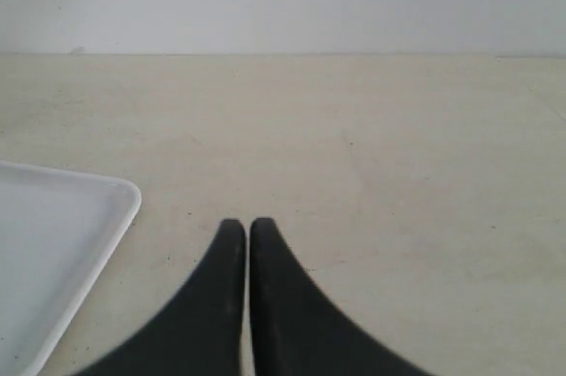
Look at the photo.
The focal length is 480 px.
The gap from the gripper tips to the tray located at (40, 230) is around 31.6 centimeters.
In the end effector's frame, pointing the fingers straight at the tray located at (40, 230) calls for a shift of 16.6 centimeters to the left and 14.1 centimeters down.
